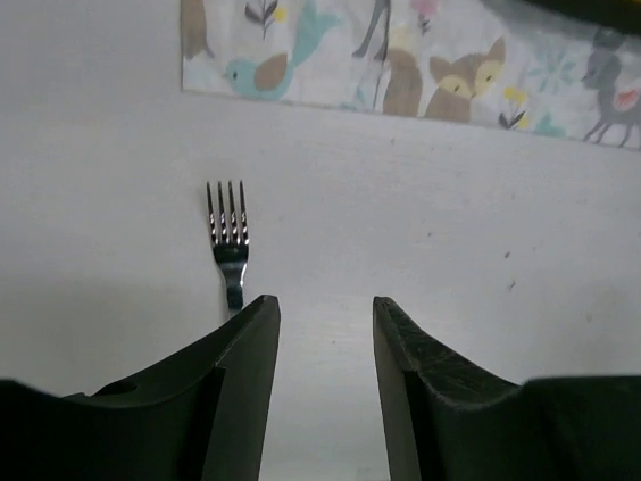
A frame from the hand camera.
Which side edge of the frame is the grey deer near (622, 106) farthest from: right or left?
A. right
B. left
B. left
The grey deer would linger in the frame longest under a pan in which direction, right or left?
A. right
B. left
A. right
